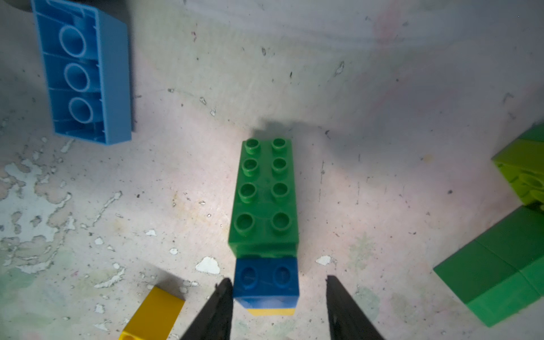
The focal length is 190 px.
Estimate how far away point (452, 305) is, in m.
0.18
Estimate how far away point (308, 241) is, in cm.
16.0
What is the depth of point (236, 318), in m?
0.19
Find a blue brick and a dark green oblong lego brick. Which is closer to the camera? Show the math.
Blue brick: at (265, 278), depth ≈ 8.1 cm
Dark green oblong lego brick: at (473, 271), depth ≈ 14.4 cm
Compare the depths: 8.1 < 14.4
Answer: blue brick
